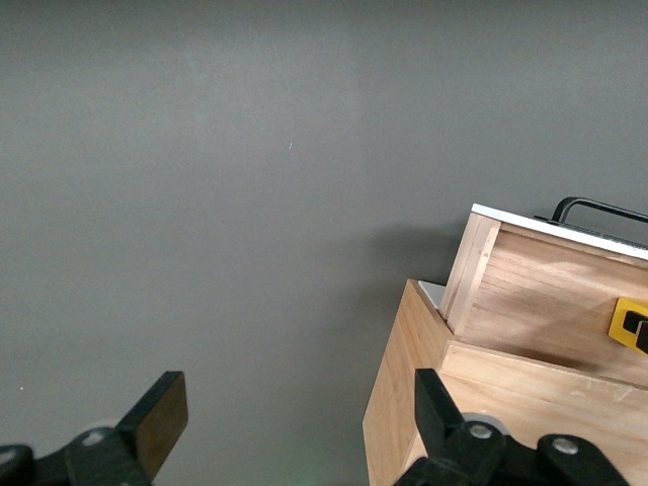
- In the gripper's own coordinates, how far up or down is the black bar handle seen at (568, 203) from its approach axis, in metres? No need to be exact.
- 0.09m up
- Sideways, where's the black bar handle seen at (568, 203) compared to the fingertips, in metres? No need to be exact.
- 0.26m right
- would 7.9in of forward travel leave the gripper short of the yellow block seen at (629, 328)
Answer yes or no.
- yes
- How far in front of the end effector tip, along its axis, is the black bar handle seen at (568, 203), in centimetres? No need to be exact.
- about 25cm
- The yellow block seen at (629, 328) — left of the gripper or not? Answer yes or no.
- no
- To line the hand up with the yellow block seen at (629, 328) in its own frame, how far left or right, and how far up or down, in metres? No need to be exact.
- 0.34m right and 0.05m down
